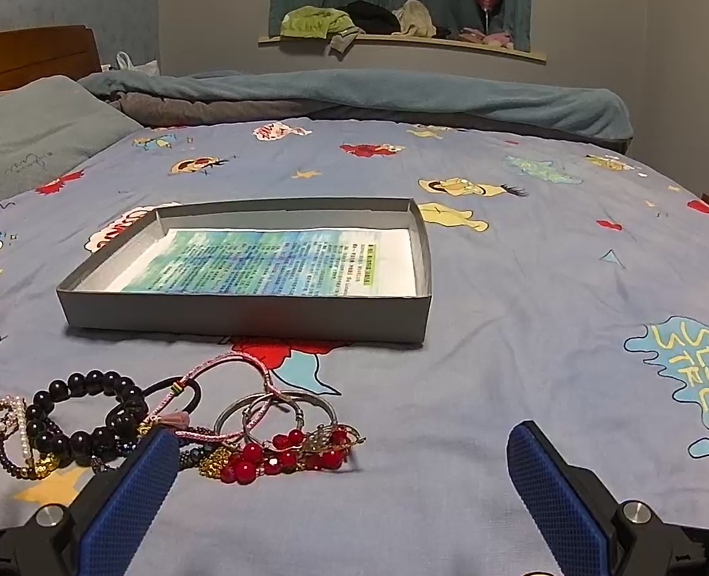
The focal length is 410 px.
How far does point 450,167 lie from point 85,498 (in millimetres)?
704

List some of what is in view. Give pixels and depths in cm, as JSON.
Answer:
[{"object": "blue cartoon-print bedspread", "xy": [544, 313], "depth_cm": 29.4}]

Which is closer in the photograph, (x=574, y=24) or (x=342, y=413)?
(x=342, y=413)

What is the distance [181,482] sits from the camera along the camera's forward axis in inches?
6.69

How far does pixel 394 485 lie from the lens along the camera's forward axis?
16.7 cm

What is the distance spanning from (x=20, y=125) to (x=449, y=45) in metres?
2.066

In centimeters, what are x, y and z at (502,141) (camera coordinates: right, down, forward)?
(37.3, -37.2, 94.1)

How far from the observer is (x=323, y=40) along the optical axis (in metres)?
2.009

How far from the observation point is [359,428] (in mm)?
200

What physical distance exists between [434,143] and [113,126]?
927 mm

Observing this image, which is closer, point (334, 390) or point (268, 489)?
point (268, 489)

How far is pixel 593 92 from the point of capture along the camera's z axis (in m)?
1.013

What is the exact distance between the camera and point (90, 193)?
0.602 m

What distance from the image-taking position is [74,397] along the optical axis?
0.219 m

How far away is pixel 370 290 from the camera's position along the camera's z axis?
12.80 inches

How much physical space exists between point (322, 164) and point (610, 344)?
56.8cm

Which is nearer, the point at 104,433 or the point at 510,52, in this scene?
the point at 104,433

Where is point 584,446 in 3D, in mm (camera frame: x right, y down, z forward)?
(123, 82, 182)
